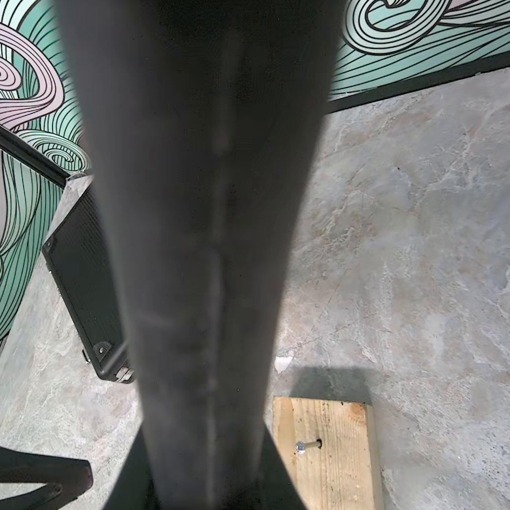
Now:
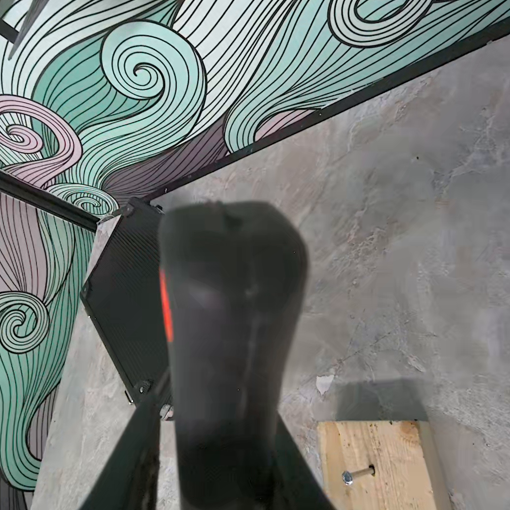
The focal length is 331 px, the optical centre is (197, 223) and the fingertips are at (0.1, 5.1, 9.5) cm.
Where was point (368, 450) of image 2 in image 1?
[318, 425]
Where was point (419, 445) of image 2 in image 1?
[364, 425]
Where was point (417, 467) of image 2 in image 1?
[360, 444]
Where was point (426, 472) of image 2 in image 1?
[367, 449]
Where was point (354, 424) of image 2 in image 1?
[308, 402]
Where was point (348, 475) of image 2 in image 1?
[299, 447]
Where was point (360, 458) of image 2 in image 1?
[309, 432]
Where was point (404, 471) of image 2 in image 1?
[348, 447]
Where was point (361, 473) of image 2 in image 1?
[309, 446]
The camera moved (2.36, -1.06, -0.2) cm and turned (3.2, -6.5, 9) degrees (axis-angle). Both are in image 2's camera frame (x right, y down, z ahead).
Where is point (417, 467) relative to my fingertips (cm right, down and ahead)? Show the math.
In image 1: (360, 444)
Lens distortion: small, but non-square pixels can throw off triangulation
Estimated depth: about 23.1 cm
Right of the camera: about 15.3 cm
Down from the camera: about 15.9 cm
From the fingertips = (right, down, depth) - fingertips = (15.3, 15.9, 23.1) - (0.1, 5.1, 9.5) = (15.2, 10.8, 13.6) cm
Between the fingers? no
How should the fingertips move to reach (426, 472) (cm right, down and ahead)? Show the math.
In image 1: (367, 449)
Lens distortion: small, but non-square pixels can throw off triangulation
Estimated depth: about 22.7 cm
Right of the camera: about 15.7 cm
Down from the camera: about 16.0 cm
From the fingertips = (right, down, depth) - fingertips = (15.7, 16.0, 22.7) - (0.1, 5.1, 9.5) = (15.6, 10.9, 13.2) cm
Between the fingers? no
